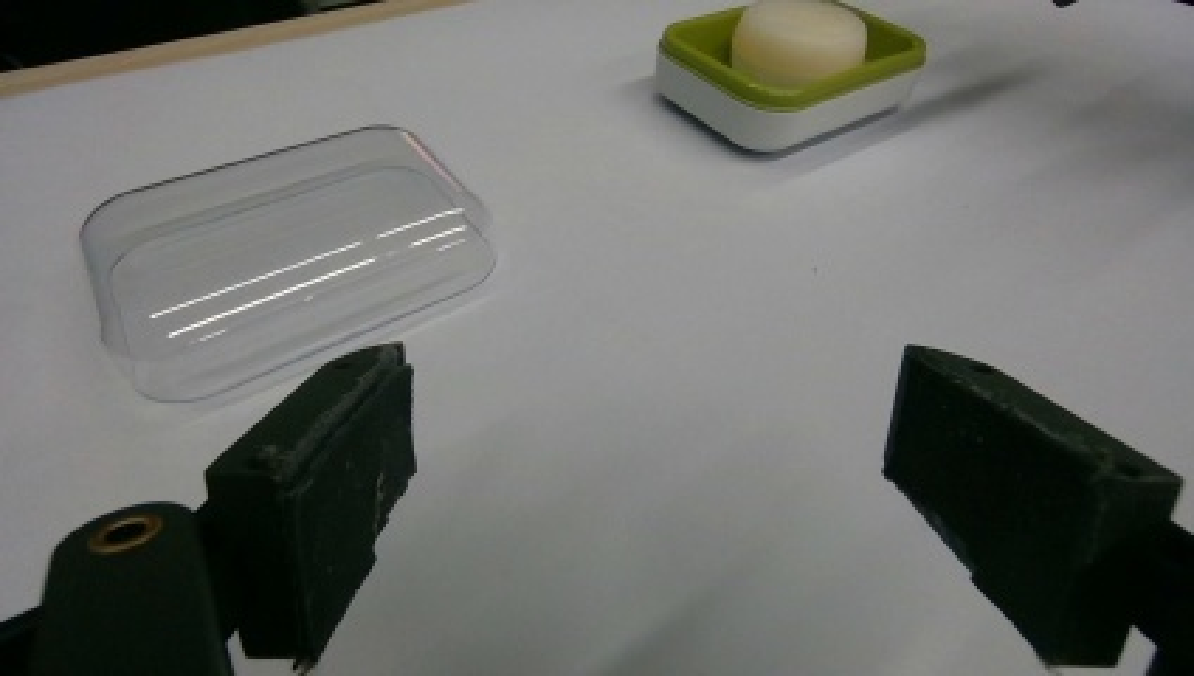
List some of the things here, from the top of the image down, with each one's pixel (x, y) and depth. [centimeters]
- cream soap bar: [778, 43], 30.3 cm
- green and white soap dish: [694, 71], 30.7 cm
- clear plastic lid: [209, 283], 21.7 cm

